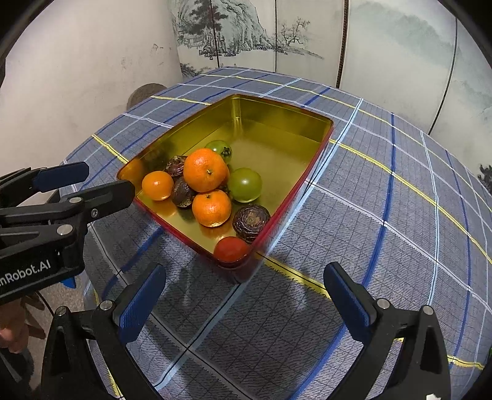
Prompt: What depth direction, closer to the camera or farther from it, takes the large orange near <205, 170> to the gold tin tray near <277, 139>?
A: farther
B: closer
Response: A

Prompt: The smaller orange near <157, 184> stays put; if you carried the gold tin tray near <277, 139> there, would you move it right or left across the image?
A: right
B: left
Response: B

Prompt: Is the gold tin tray near <277, 139> farther from the camera than the dark brown fruit near <251, 218>? Select farther if so, closer if not.
A: closer
B: farther
Response: B

Prompt: Which side of the image would the dark brown fruit near <251, 218> move toward on its way to the smaller orange near <157, 184>, the left or the right?
A: right
B: left
Response: B

Prompt: Considering only width, is the large orange near <205, 170> too wide to pass between fingers opened to 1.7 centimeters?
A: Yes
B: No
Response: A

Prompt: Given the location of the smaller orange near <157, 184>, what camera-frame translation (left/right, up/down, forward/back) would bring the large orange near <205, 170> to it?
A: 6 centimeters left; 1 centimeter down; 3 centimeters forward
B: 6 centimeters right; 1 centimeter down; 3 centimeters forward
Response: A

